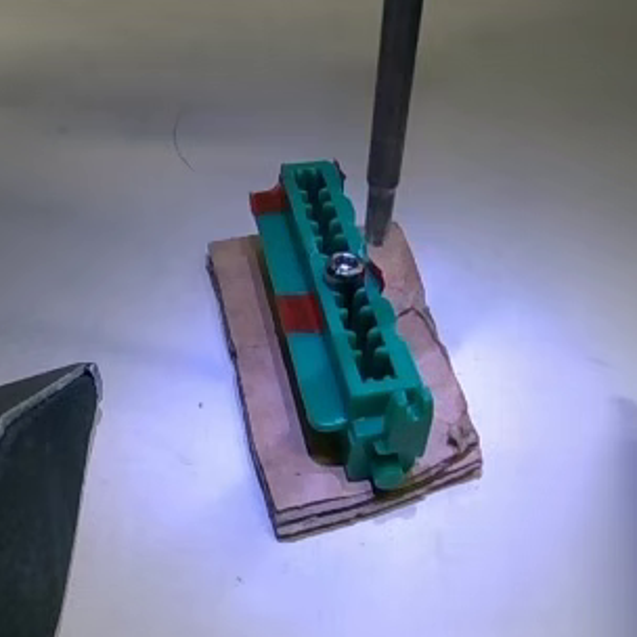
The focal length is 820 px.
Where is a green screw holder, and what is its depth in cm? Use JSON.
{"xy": [363, 392], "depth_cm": 9.0}
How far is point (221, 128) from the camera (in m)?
0.152
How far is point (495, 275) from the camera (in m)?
0.125
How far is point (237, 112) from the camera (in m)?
0.156
